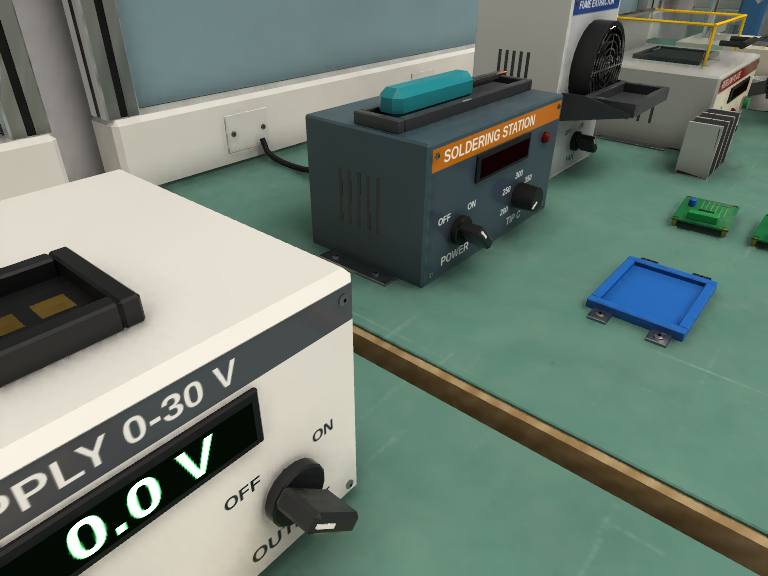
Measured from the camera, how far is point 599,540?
0.934 feet

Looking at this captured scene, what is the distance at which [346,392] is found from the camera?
26.7 centimetres

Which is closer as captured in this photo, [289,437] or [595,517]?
[289,437]

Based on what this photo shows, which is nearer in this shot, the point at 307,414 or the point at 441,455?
the point at 307,414

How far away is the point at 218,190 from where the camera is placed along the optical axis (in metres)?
0.691

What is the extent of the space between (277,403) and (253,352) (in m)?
0.032

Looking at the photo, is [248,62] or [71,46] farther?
[248,62]

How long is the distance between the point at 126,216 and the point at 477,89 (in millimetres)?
410

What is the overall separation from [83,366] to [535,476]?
0.245m

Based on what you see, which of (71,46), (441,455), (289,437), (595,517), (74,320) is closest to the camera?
(74,320)

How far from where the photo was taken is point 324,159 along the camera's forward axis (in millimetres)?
508

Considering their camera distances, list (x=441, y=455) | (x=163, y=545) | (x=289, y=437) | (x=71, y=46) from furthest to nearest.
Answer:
(x=71, y=46) > (x=441, y=455) > (x=289, y=437) > (x=163, y=545)

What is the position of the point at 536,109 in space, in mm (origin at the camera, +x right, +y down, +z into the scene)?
(149, -175, 545)

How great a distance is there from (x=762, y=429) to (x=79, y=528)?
38.0 centimetres

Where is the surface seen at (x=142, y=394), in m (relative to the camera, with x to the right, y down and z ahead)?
(-0.077, 0.034, 0.177)

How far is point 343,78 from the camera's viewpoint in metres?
0.868

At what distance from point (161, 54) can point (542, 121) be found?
1.498 ft

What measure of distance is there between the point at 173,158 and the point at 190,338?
56.2 centimetres

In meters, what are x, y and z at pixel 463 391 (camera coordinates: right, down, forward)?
(0.056, 0.073, 0.391)

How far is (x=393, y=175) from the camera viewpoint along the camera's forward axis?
46.1 centimetres

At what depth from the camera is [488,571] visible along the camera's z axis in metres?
0.270

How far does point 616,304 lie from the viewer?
1.506 feet

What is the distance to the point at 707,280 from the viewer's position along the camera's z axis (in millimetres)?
494
